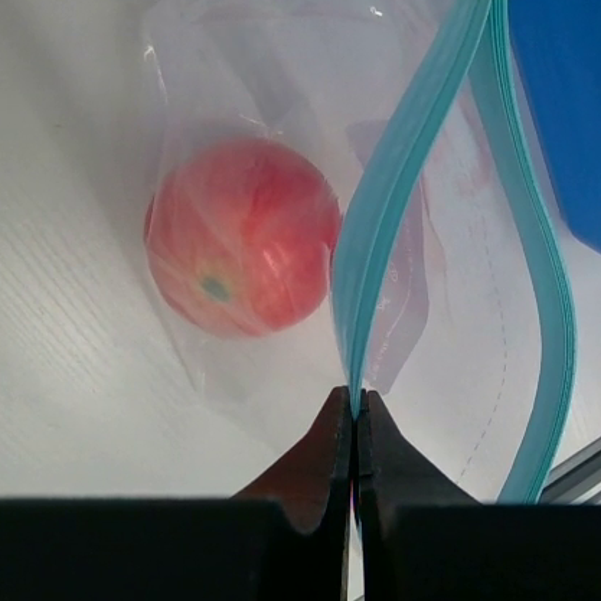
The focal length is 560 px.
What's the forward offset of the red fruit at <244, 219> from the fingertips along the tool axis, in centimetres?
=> 7.8 centimetres.
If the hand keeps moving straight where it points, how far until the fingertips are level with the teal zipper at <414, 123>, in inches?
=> Approx. 1.2 inches.
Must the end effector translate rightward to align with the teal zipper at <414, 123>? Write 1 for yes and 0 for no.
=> 1
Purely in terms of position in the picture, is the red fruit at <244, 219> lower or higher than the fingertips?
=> In the picture, the red fruit at <244, 219> appears higher than the fingertips.
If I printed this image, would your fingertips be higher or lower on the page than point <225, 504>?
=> In the image, the fingertips appear higher than point <225, 504>.
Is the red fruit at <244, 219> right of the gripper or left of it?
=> Left, judging by the image.
